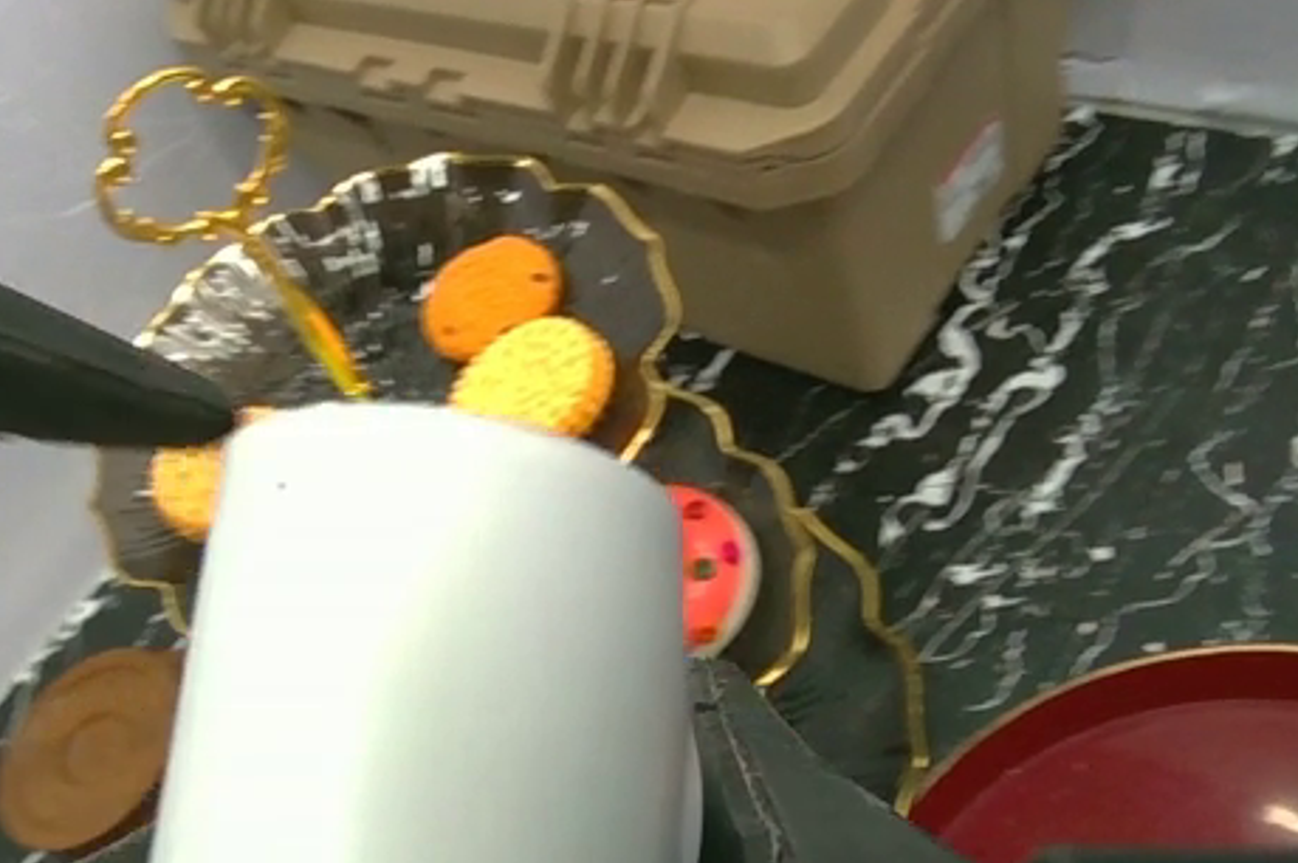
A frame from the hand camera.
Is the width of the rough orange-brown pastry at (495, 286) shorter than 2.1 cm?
No

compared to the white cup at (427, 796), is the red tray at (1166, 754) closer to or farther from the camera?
Farther

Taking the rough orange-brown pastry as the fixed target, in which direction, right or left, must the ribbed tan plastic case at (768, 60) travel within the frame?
Left

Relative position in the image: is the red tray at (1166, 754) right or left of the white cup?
Right

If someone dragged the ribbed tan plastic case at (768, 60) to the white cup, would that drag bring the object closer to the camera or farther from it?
Closer

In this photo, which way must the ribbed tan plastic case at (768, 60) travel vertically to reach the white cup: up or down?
Down

